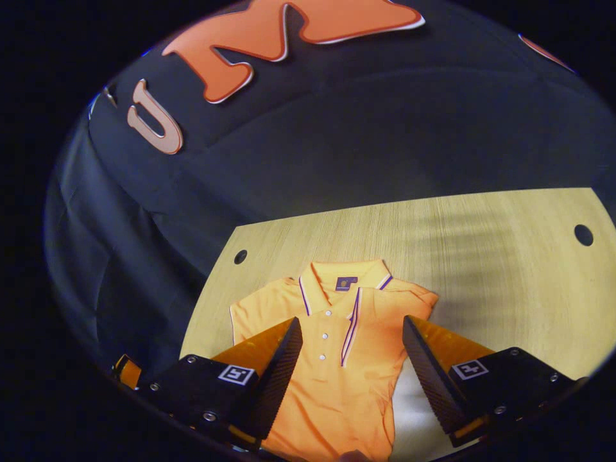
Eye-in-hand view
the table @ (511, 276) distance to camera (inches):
7
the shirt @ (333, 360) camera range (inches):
10
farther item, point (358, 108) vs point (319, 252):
point (319, 252)
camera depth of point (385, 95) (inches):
8
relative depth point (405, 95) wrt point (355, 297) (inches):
-4
